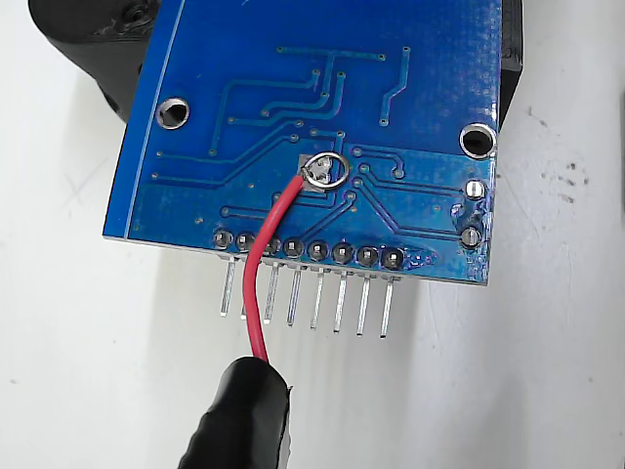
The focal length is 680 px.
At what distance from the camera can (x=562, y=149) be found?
0.22 metres

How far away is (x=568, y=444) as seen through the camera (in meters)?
0.20

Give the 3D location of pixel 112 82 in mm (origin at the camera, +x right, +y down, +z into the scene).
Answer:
(-66, -47, 190)

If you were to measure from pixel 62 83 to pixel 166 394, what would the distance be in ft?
0.44

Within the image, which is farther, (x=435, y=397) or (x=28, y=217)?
(x=28, y=217)

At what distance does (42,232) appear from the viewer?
23.7cm

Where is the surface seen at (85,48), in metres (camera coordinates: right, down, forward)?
(-0.068, -0.052, 0.167)

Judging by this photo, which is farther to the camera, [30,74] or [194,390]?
[30,74]

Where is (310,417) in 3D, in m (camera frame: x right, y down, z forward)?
(-0.007, 0.058, 0.208)

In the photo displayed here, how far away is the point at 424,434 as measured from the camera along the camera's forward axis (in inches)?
7.98

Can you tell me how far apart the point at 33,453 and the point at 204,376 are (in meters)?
0.08

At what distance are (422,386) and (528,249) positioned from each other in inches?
2.21

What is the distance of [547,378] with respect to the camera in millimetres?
202

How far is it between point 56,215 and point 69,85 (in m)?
0.06

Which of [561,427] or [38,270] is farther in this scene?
[38,270]

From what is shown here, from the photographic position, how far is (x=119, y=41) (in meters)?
0.16

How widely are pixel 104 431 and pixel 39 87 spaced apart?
5.68 inches

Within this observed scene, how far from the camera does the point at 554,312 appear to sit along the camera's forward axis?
0.21 meters

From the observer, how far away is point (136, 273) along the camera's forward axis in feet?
0.75

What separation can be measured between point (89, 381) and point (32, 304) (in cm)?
3.9

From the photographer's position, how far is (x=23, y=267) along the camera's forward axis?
0.770 feet
